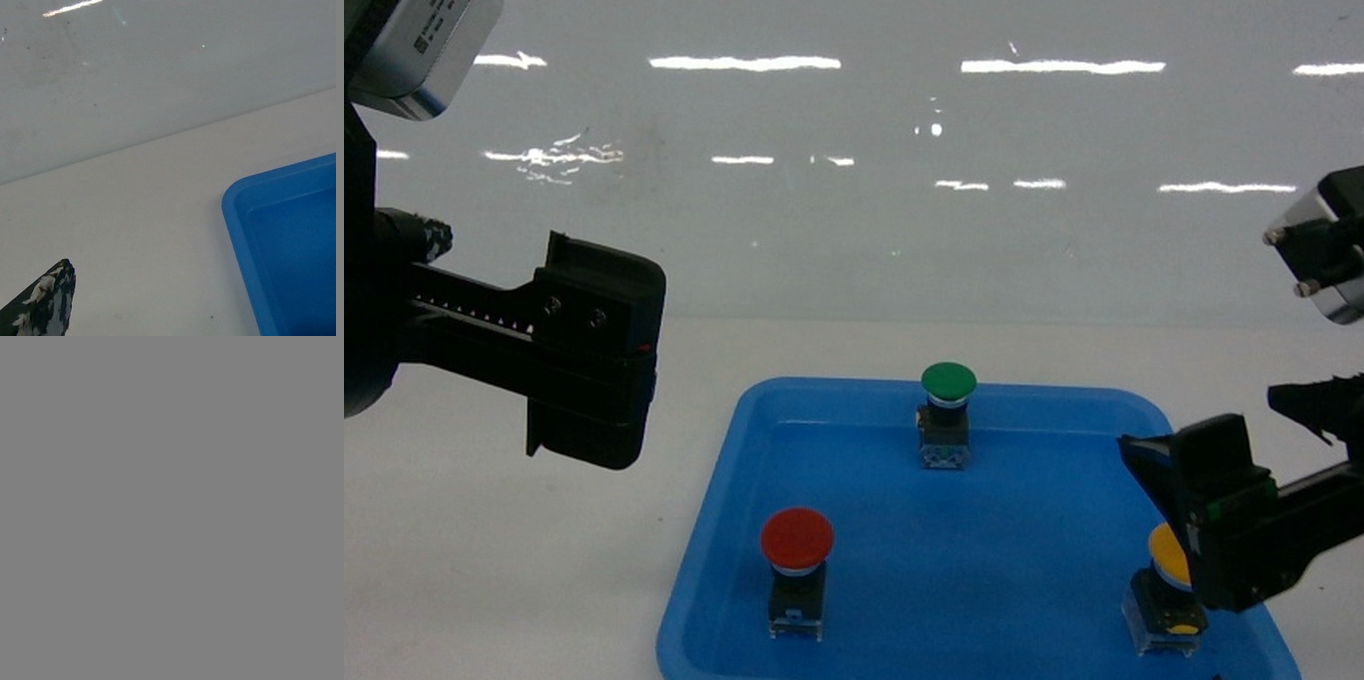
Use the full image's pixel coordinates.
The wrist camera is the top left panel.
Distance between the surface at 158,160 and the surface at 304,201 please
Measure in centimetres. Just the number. 20.1
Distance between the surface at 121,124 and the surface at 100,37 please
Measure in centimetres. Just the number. 11.9
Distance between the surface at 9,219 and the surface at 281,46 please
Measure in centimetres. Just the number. 43.1
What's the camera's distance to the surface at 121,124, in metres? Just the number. 0.519
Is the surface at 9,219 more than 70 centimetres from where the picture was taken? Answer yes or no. no
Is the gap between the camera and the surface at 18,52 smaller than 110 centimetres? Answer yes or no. yes
